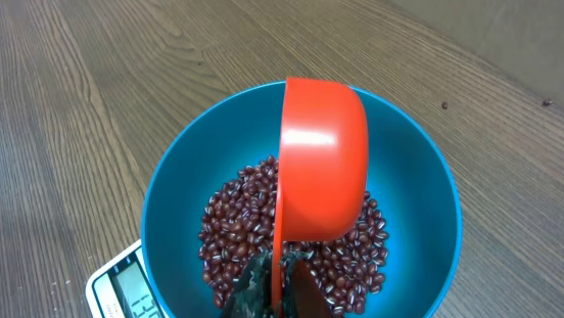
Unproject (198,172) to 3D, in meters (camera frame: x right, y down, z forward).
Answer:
(-0.056, 0.009, 0.225)

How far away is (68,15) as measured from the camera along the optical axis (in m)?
0.48

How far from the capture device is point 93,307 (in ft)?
0.79

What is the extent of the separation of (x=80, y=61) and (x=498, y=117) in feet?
1.59

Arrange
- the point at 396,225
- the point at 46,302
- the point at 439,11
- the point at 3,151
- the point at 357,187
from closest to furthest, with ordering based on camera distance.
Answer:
the point at 357,187, the point at 396,225, the point at 46,302, the point at 3,151, the point at 439,11

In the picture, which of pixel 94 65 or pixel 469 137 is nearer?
pixel 469 137

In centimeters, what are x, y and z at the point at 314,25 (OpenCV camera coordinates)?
(4.1, -17.1, 42.0)

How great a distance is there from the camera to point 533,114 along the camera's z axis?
0.32 metres

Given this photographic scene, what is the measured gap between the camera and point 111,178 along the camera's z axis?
12.49 inches

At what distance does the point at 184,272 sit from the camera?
190 mm

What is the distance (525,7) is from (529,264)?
22.8cm

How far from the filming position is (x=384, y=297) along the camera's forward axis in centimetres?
19.5

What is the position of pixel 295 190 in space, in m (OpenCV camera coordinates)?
(0.004, 0.010, 0.103)

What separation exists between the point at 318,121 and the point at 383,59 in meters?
0.31

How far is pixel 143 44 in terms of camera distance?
0.43 metres

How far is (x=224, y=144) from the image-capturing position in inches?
9.34

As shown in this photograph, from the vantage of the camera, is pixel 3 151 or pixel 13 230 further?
pixel 3 151

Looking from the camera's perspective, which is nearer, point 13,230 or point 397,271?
point 397,271

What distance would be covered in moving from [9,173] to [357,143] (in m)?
0.37

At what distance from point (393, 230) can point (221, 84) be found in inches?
9.79

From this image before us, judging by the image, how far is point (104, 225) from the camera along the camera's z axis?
291 mm

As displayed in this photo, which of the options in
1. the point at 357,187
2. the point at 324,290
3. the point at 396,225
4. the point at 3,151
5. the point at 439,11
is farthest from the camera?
the point at 439,11

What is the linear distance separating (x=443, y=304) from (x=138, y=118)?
0.33 m
